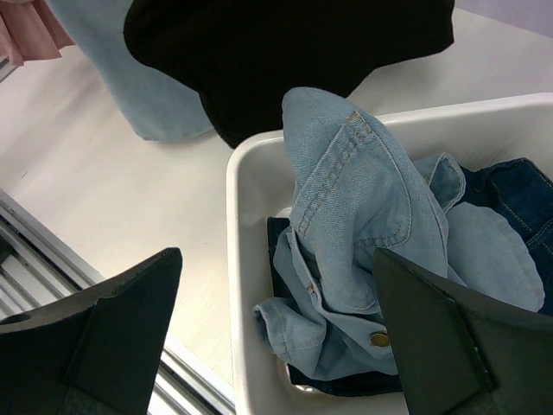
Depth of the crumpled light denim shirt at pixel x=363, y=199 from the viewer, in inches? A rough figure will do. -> 9 in
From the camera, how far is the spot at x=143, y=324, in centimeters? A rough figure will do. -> 11 cm
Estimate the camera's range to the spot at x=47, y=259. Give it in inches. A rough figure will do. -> 20 in
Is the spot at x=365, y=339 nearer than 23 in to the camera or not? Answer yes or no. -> Yes
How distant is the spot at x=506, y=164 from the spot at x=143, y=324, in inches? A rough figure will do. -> 15 in
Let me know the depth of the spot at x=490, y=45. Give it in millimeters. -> 549 mm
